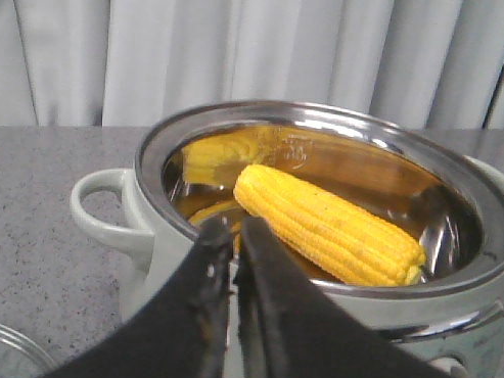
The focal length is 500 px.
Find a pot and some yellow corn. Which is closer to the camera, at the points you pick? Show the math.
Pot: pixel (142, 263), depth ≈ 28.1 cm
Yellow corn: pixel (327, 226), depth ≈ 36.2 cm
Comparison: 28.1 < 36.2
Closer: pot
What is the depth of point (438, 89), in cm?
82.8
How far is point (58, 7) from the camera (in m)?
0.628
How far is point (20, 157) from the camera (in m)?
0.591
